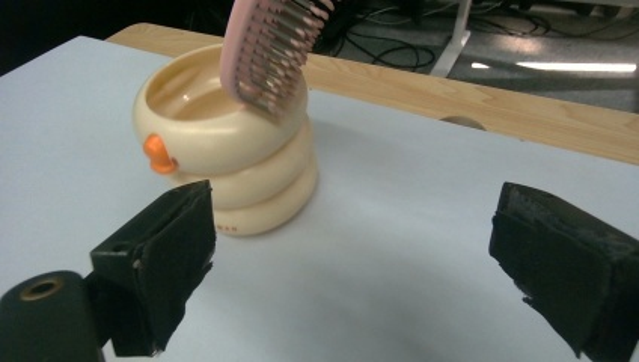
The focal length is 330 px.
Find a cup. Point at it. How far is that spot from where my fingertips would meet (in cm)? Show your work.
Where the fingertips would meet: pixel (344, 199), depth ≈ 11.2 cm
Cup: pixel (226, 159), depth ≈ 16.9 cm
Ahead = object depth - fingertip depth = 16.9 - 11.2 = 5.7 cm
Right of the fingertips ≈ -5.6 cm
Down from the fingertips ≈ -1.8 cm
Total distance = √(ahead² + right² + down²) = √(5.7² + (-5.6)² + (-1.8)²) = 8.2 cm
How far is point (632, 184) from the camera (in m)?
0.229
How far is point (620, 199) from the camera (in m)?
0.222
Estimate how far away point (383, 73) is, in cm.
38.7
